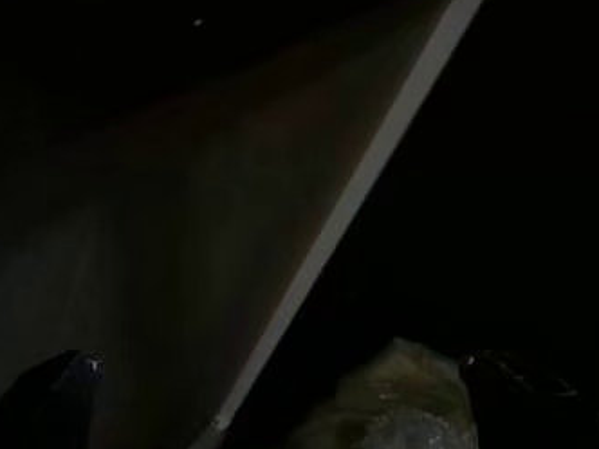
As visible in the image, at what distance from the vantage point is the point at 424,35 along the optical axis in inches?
24.79

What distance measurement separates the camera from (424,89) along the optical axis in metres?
0.718

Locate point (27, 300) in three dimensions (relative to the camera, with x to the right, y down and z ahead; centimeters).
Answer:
(-8.8, 2.4, 23.0)

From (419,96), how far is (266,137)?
34.1 cm

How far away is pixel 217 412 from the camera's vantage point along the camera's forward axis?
0.813 m

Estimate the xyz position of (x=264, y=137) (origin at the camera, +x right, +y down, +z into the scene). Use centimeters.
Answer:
(-2.0, -4.7, 40.8)

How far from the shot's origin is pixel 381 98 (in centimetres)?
65.5

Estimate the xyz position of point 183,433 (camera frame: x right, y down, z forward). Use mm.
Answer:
(-134, 242, 825)

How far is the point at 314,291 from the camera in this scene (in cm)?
85.4

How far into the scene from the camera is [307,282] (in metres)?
0.842

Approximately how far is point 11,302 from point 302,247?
55.2 centimetres

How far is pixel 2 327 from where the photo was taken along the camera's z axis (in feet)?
0.739

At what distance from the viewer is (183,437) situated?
0.827 metres

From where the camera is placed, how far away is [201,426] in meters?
0.820
